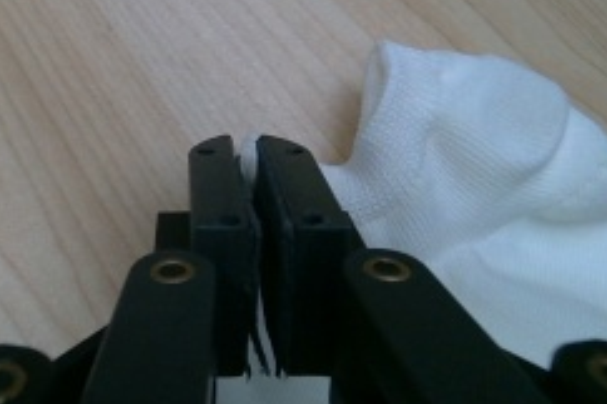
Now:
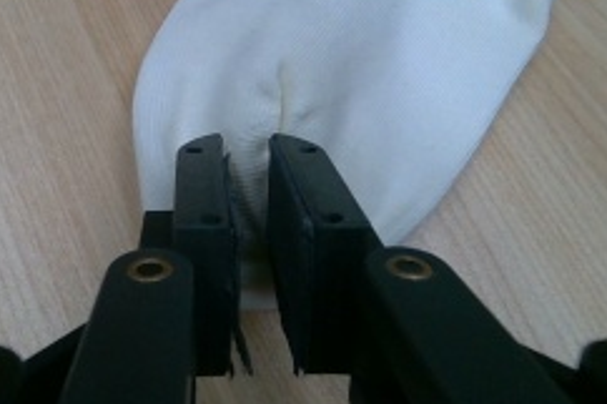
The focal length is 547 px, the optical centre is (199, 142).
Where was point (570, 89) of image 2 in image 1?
hidden
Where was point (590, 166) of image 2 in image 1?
hidden
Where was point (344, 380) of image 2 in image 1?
on the gripper
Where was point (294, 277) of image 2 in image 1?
on the gripper
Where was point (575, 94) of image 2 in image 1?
hidden
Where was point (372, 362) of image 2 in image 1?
on the gripper
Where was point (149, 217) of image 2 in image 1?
on the gripper
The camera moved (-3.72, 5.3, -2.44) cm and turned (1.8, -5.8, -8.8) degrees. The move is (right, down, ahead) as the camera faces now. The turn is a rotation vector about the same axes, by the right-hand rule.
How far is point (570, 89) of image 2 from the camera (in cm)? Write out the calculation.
Match in image 1: hidden, so can't triangulate
Estimated depth ≈ 13.2 cm
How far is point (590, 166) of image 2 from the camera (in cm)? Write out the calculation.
Match in image 1: hidden, so can't triangulate
Estimated depth ≈ 12.5 cm
